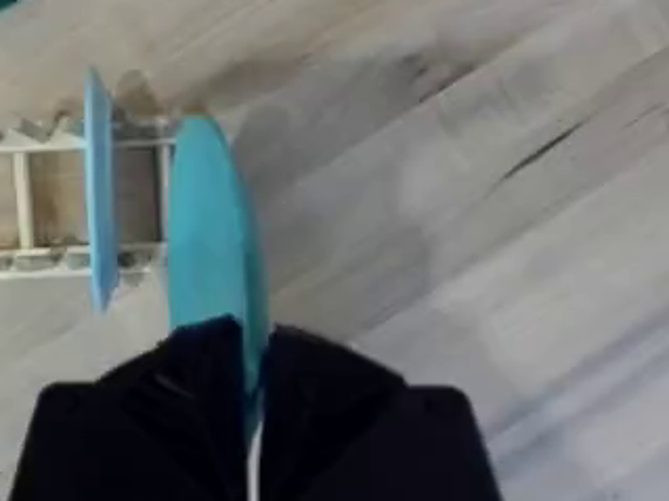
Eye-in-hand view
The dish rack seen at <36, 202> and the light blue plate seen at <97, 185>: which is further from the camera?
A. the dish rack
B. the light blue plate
A. the dish rack

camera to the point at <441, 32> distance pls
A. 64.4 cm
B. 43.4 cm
B. 43.4 cm

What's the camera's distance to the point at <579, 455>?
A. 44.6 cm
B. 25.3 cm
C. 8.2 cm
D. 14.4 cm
A. 44.6 cm

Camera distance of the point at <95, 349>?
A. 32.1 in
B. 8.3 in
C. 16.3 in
C. 16.3 in

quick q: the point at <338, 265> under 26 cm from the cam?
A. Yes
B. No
B. No

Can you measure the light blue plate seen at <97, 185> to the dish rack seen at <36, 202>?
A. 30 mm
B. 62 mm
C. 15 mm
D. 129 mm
D. 129 mm

